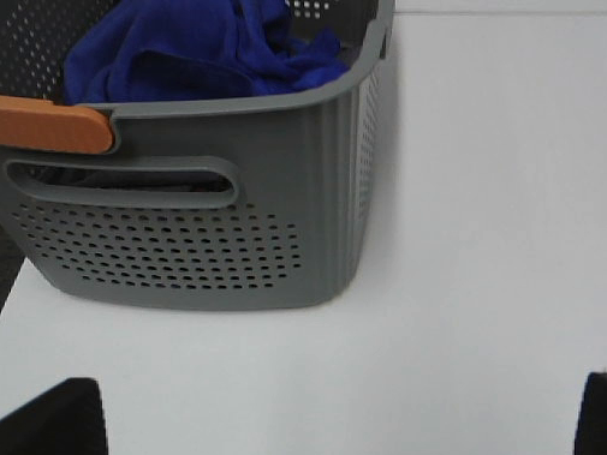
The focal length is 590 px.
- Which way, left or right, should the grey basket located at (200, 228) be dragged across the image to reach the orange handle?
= left
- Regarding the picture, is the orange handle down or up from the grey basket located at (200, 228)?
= up
